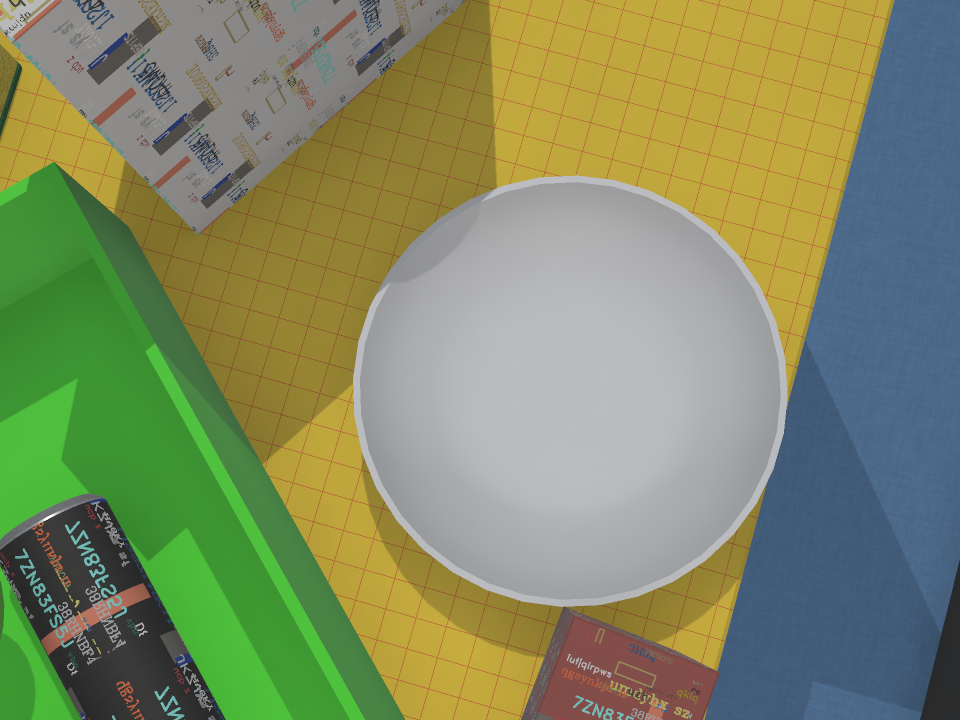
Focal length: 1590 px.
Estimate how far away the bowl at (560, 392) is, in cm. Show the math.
Actual size ≈ 18.8 cm
Edges: (359, 437), (781, 344)
Size in pixels = √((781 - 359)² + (437 - 344)²) = 432 px
Distance from the camera = focal length · actual size / size in pixels = 1590 · 18.8 / 432 = 69.2 cm
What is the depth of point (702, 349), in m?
0.724
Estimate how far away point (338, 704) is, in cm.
71.7
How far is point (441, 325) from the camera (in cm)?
72.9
